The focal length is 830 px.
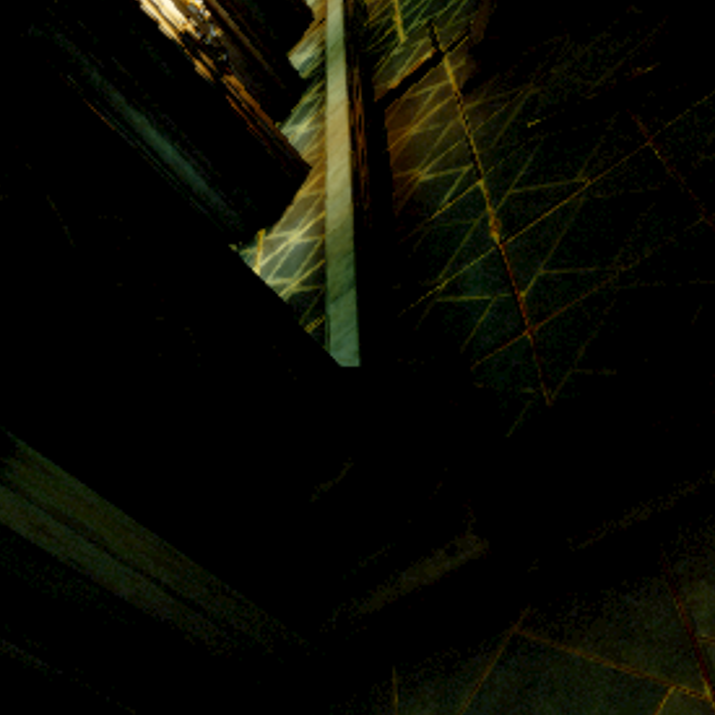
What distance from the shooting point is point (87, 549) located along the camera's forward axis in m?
2.66

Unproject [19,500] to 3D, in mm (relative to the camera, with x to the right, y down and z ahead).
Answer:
(-1058, 459, 2531)

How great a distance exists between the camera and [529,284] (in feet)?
19.0

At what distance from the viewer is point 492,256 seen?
6302 mm

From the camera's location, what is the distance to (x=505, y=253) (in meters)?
6.26

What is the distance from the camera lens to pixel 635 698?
94.4 inches

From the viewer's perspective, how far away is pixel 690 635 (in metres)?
2.44

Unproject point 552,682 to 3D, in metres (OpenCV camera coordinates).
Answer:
(0.65, 1.08, 2.62)

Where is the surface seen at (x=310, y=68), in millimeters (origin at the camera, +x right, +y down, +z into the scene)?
(-670, -3833, 12658)

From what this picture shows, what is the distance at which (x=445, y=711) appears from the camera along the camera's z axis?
2.80 meters

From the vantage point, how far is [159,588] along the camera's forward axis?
9.12 ft

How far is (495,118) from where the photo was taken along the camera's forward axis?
807 cm

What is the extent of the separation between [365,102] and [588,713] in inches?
346
